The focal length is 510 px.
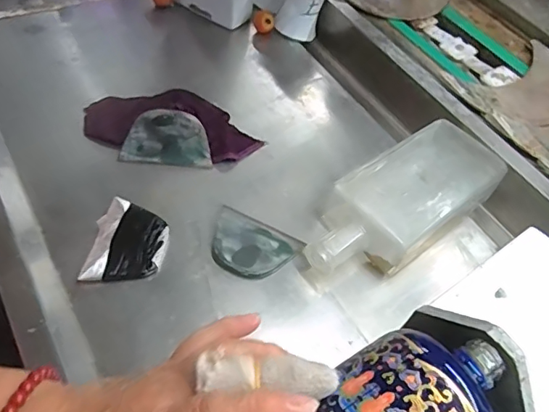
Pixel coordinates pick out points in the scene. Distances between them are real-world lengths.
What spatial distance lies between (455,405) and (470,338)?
56 millimetres

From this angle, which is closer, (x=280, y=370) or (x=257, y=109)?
(x=280, y=370)

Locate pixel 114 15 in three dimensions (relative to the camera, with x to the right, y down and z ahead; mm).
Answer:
(-211, -251, 666)

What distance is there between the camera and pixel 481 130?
55.0 cm

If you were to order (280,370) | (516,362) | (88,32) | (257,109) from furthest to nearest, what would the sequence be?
(88,32) > (257,109) > (516,362) > (280,370)

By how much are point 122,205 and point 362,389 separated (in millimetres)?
288

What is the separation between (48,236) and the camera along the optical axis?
0.446 m

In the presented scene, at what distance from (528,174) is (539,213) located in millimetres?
42

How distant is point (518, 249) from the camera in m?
0.437

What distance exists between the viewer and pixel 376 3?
0.706 m

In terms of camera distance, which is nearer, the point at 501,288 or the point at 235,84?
the point at 501,288

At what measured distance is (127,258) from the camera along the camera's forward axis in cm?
42.4

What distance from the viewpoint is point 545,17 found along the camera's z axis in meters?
0.688

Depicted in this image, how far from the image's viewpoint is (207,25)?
67.7 cm

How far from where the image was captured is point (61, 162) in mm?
505

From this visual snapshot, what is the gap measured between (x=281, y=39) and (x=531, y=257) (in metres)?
0.421

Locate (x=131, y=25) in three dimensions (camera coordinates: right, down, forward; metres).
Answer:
(-0.186, -0.235, 0.657)

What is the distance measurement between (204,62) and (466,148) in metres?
0.326

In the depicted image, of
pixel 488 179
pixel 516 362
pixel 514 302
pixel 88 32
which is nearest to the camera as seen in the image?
pixel 516 362

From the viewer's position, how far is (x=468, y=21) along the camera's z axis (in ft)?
2.338

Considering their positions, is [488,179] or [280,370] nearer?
[280,370]

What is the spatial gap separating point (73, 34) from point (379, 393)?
57.6 cm

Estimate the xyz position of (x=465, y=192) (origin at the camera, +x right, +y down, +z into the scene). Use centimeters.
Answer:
(18.1, -1.3, 47.8)
